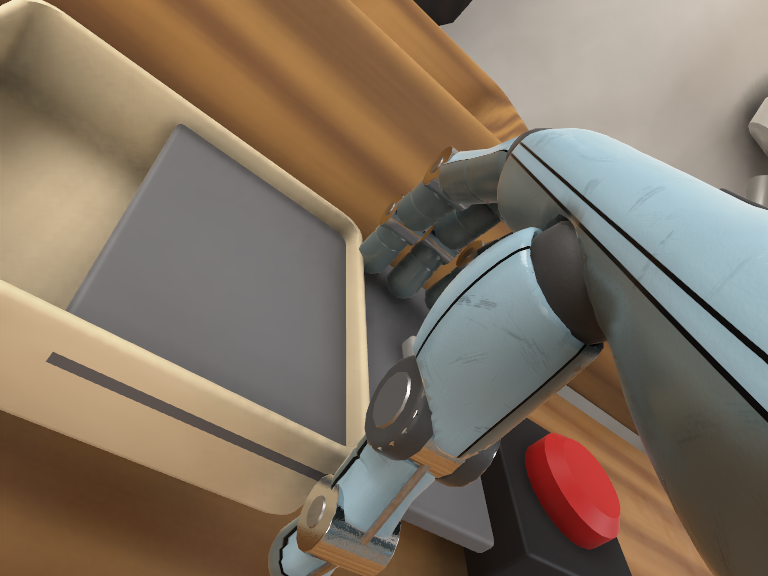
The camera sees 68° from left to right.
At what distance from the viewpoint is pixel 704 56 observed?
119.1 cm

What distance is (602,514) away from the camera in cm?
26.5

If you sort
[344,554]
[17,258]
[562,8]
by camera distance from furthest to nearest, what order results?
[562,8] > [17,258] > [344,554]

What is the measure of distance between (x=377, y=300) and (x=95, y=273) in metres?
0.121

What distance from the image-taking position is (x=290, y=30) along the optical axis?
32.5cm

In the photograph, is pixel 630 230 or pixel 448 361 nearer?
pixel 630 230

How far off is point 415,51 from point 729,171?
1.088 meters

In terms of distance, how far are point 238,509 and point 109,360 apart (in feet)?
0.385

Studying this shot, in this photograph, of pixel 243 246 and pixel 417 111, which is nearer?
pixel 243 246

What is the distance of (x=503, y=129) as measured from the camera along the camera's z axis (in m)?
0.597

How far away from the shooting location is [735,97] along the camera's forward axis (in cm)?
125.0

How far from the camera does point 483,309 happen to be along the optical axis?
10.8 centimetres

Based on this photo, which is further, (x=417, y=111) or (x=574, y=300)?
(x=417, y=111)

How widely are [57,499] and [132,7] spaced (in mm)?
262

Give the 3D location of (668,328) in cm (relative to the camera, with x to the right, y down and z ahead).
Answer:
(3.5, 0.5, 7.0)

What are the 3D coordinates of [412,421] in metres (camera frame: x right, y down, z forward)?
(0.006, 0.027, 0.117)

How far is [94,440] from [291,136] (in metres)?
0.258

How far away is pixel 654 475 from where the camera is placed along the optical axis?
0.591 m

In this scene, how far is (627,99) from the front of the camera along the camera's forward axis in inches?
48.79

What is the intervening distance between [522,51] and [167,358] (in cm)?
118.7

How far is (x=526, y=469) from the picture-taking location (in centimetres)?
28.1

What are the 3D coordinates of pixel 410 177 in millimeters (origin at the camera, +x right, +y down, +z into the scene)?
(18, -75, 387)

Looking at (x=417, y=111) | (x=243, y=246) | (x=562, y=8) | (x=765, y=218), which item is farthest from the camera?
(x=562, y=8)
